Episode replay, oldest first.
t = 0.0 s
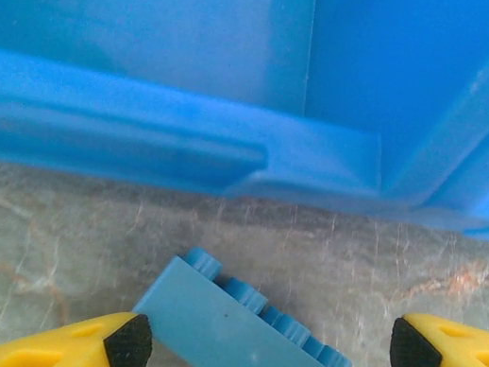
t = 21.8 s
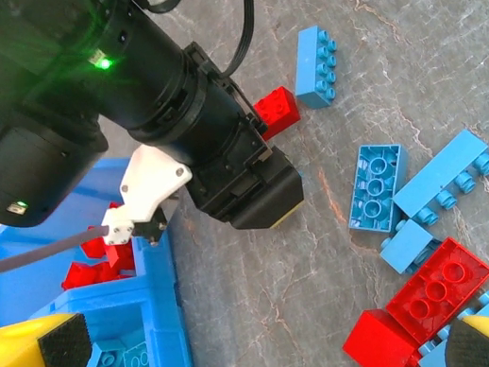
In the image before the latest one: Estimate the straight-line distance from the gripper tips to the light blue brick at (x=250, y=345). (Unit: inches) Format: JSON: {"value_in": 0.4}
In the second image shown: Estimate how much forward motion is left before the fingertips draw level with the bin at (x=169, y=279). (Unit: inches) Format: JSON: {"value_in": 9.1}
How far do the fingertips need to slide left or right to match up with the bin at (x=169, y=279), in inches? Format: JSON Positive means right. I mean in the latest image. {"right_in": -3.9}
